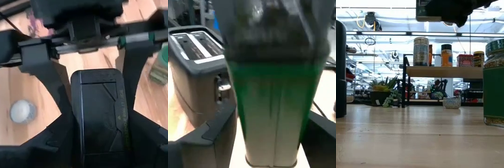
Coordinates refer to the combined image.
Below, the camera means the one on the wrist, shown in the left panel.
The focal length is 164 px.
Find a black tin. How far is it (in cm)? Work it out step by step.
Pixel: (98, 119)
Endpoints: (76, 122), (128, 120)
Span in the image = sqrt((128 - 76)**2 + (122 - 120)**2) = 52 px
Actual span ~ 2.7 cm
Depth = focal length * actual span / span in the image = 164 * 2.7 / 52 = 8.5 cm
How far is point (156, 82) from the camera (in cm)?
36.5
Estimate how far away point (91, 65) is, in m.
0.42
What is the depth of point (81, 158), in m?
0.08
